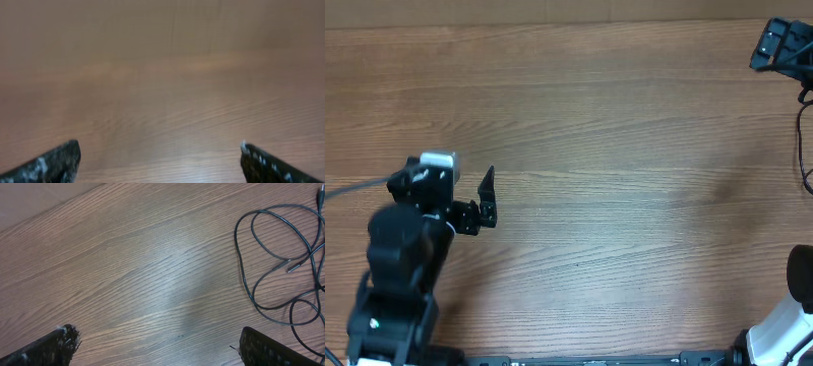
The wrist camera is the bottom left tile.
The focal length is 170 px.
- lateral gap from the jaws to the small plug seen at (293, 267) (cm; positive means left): -30.3
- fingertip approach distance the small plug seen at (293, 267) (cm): 27.6
